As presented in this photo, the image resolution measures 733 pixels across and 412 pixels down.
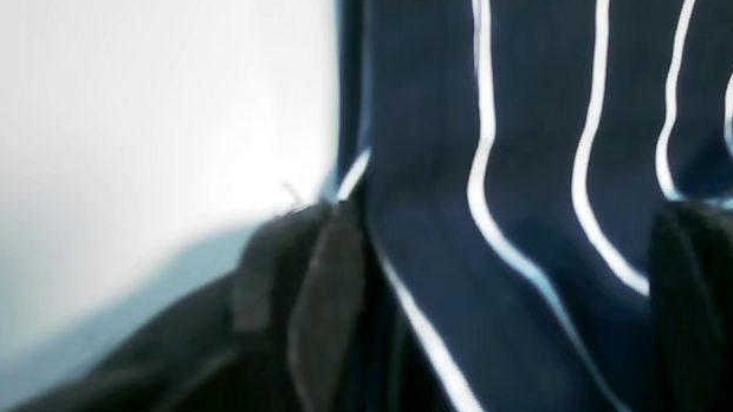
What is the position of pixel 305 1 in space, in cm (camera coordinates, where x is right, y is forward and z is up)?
(-1.1, 14.4, 4.1)

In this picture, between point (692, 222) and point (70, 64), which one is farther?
point (70, 64)

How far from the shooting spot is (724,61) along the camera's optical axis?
0.458 feet

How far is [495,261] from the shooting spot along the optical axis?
117 millimetres

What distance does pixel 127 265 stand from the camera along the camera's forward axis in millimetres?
130

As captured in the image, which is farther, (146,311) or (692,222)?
(146,311)

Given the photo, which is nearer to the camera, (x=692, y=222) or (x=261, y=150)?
(x=692, y=222)

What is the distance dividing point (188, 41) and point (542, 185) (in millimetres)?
73

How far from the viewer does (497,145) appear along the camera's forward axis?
0.124 metres

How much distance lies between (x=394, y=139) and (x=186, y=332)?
0.055 metres

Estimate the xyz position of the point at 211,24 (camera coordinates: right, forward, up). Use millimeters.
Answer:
(-28, 140, 34)

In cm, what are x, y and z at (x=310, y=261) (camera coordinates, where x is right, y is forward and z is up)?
(-0.7, 9.0, -0.8)

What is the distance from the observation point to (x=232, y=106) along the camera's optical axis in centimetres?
13.8

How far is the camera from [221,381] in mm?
76

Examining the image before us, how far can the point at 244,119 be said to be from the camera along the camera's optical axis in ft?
0.454

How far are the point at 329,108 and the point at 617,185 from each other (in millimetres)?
62

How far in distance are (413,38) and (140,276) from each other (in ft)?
0.220

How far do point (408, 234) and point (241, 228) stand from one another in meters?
0.035

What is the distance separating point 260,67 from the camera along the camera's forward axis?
141mm

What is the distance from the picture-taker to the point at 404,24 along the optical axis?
0.409 feet
